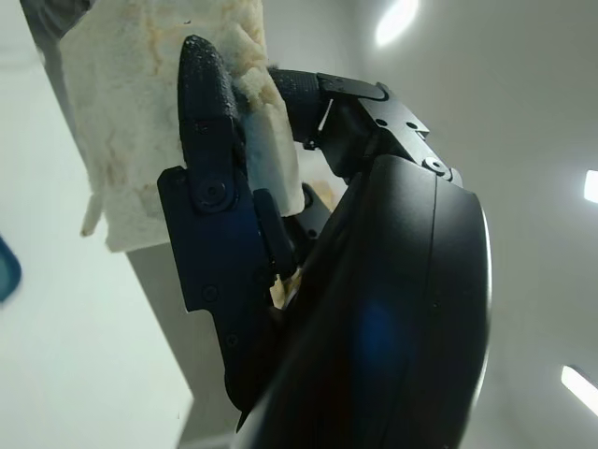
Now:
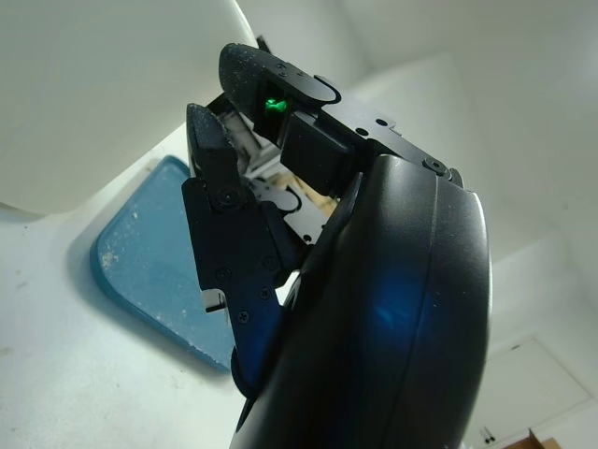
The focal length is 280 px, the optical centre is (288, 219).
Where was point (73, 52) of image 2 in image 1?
out of view
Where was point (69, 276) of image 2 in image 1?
out of view
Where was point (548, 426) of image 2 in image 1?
out of view
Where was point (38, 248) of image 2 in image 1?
out of view
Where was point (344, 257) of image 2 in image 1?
on the gripper
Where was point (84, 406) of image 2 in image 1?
out of view
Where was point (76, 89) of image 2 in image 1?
out of view
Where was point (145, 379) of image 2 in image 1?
out of view
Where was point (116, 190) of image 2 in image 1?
out of view
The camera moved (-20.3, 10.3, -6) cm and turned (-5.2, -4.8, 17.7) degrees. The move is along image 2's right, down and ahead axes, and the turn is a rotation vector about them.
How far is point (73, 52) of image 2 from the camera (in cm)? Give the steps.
Same point in image 1: out of view, so can't triangulate
Estimated depth ≈ 12.0 cm
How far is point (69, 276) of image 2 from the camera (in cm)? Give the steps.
Same point in image 1: out of view, so can't triangulate
Estimated depth ≈ 17.3 cm
